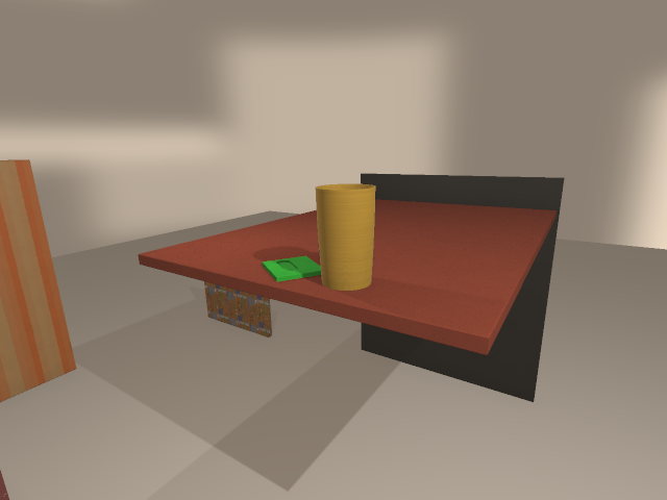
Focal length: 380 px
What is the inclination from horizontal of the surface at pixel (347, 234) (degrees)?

88°

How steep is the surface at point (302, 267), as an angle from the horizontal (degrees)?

1°

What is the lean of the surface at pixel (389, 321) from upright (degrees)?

0°

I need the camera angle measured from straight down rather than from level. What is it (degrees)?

75°

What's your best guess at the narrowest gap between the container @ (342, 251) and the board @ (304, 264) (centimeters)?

1.6 centimeters

